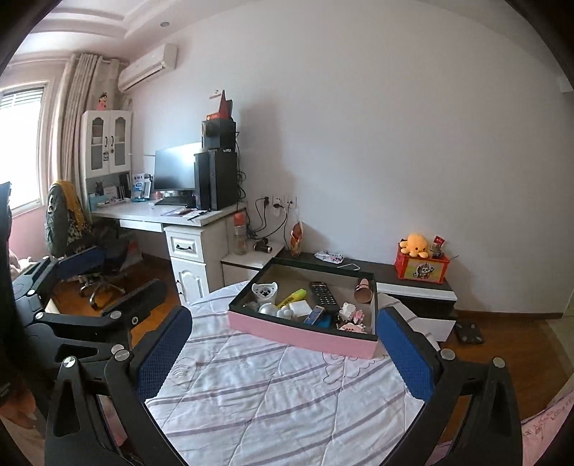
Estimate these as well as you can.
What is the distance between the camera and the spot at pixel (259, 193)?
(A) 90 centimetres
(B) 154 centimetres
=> (B) 154 centimetres
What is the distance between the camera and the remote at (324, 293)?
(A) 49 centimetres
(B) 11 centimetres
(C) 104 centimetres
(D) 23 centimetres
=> (A) 49 centimetres
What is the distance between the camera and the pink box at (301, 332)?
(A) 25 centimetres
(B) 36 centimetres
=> (B) 36 centimetres
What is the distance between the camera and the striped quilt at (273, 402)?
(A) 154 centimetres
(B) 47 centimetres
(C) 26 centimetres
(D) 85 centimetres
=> (C) 26 centimetres
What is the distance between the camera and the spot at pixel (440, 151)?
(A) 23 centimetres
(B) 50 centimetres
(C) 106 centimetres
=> (C) 106 centimetres
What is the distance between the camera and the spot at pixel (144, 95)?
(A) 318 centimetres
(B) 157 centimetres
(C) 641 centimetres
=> (B) 157 centimetres
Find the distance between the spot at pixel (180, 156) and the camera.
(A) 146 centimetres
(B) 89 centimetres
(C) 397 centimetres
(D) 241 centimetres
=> (A) 146 centimetres
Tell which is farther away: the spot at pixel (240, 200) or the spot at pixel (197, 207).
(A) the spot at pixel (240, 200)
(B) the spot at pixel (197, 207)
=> (A) the spot at pixel (240, 200)
